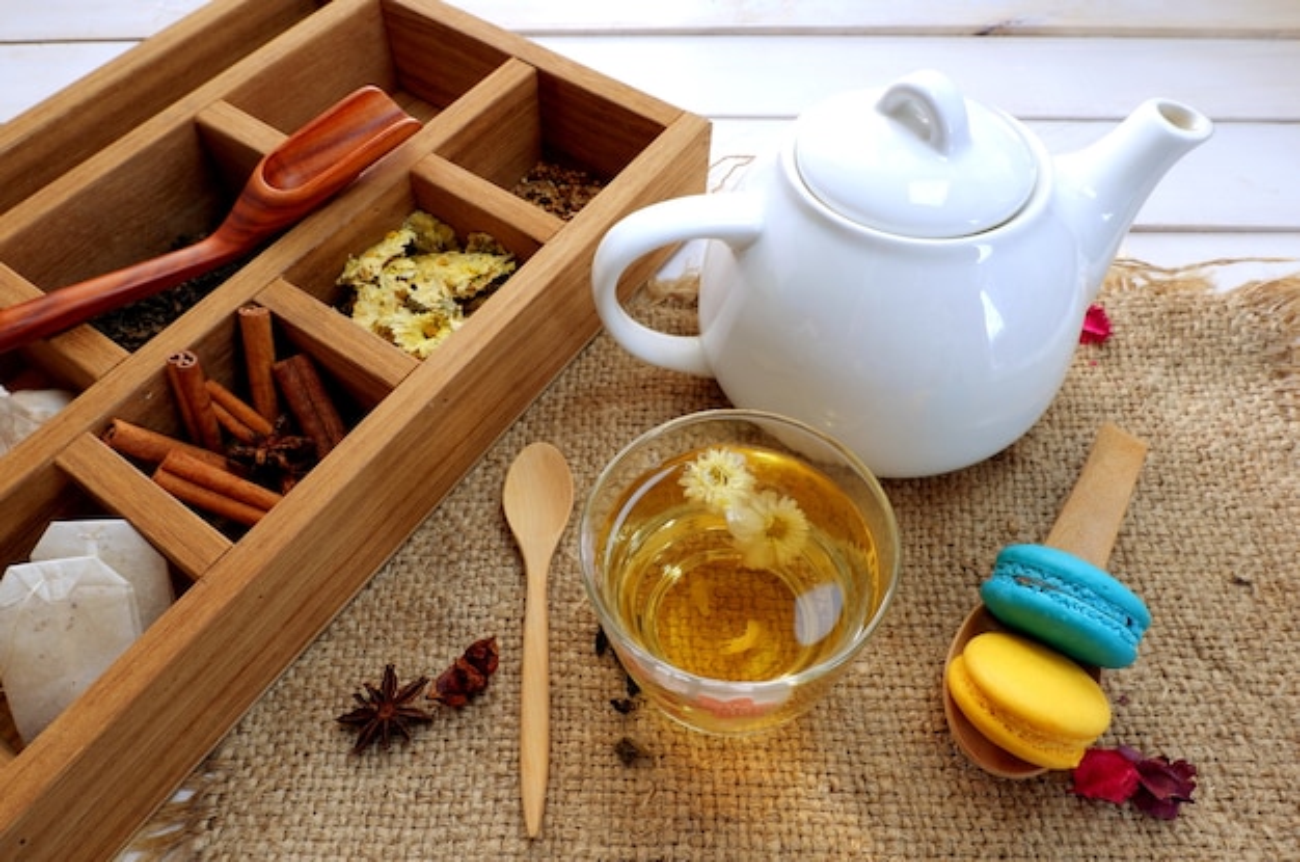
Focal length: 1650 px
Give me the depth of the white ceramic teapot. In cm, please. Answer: around 47.0 cm
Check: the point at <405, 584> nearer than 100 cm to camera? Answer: yes
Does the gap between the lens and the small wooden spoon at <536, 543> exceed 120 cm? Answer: no
